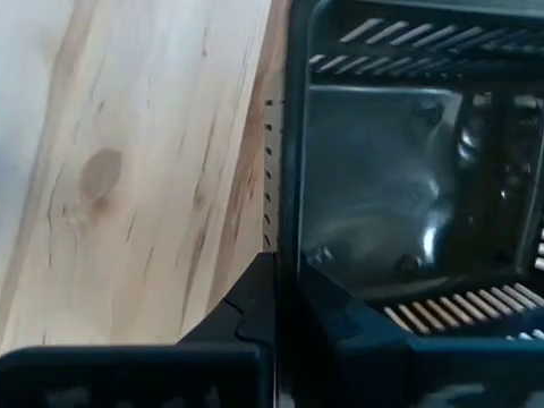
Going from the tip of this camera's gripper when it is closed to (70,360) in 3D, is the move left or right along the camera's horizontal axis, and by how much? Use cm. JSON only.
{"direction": "left", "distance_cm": 2.0}

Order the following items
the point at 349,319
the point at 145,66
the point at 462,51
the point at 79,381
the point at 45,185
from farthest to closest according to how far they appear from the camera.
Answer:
the point at 145,66 → the point at 45,185 → the point at 462,51 → the point at 349,319 → the point at 79,381

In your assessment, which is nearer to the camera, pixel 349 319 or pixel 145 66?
pixel 349 319

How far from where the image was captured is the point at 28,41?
0.162m

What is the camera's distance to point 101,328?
0.168m

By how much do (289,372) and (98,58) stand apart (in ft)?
0.551

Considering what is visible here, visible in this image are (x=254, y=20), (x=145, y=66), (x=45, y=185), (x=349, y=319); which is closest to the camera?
(x=349, y=319)

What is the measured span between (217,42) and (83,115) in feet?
0.267

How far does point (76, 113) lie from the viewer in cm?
16.9

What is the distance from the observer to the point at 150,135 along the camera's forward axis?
0.597 ft

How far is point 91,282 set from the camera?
0.549 ft

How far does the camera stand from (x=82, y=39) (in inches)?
6.75

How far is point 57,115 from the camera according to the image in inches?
6.51

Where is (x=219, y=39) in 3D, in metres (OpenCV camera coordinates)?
(-0.029, -0.091, 0.199)

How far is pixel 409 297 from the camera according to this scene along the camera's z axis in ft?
0.555

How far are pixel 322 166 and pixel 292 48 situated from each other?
0.078 m

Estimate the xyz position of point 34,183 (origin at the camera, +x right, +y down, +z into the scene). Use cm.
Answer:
(-11.0, -1.0, 16.0)

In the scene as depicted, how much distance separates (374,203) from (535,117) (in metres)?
0.085

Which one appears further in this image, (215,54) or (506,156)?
(215,54)

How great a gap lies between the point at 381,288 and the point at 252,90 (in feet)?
0.405

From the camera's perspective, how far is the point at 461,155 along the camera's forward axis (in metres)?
0.165

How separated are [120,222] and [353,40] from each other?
131mm

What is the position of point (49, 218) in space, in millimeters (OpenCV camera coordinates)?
(-104, 7, 162)

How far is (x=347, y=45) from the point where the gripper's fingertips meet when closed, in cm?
6.9

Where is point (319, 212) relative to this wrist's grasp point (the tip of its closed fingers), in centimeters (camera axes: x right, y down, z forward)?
(1.7, -1.6, 3.7)

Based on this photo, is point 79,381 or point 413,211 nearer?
point 79,381

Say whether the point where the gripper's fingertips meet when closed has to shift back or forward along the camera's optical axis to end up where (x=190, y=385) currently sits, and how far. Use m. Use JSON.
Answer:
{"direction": "back", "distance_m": 0.075}
